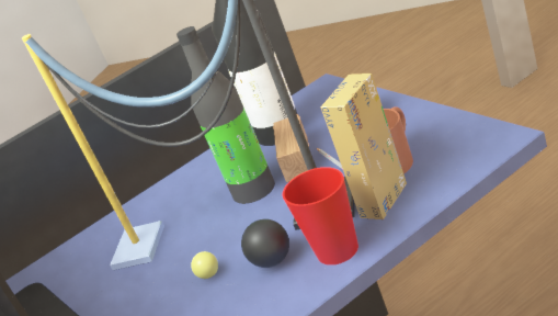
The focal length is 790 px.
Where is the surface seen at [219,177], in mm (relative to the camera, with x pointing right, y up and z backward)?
(-106, -34, -1402)

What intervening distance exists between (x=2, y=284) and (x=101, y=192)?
67.2 centimetres

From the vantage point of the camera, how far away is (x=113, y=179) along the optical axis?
1.548m

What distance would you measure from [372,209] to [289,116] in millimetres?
177

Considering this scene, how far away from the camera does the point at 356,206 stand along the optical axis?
1144 mm

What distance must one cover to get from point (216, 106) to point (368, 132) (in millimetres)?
250

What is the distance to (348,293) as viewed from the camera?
104.7 centimetres

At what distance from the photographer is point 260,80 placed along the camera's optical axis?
4.485ft

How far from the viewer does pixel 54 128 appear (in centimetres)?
145.6

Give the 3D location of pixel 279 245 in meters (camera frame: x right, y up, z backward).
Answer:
(0.000, -0.121, -1.091)

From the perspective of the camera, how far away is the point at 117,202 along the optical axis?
1240mm

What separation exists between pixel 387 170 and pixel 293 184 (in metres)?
0.148

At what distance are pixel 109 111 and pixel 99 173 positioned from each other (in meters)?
0.322

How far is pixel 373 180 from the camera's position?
1.106 metres

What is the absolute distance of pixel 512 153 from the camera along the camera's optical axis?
1.165 m

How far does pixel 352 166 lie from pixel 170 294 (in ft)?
1.076

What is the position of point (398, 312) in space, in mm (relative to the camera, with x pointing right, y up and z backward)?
(313, -404, -2077)

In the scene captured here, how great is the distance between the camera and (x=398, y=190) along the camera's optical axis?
3.829 ft
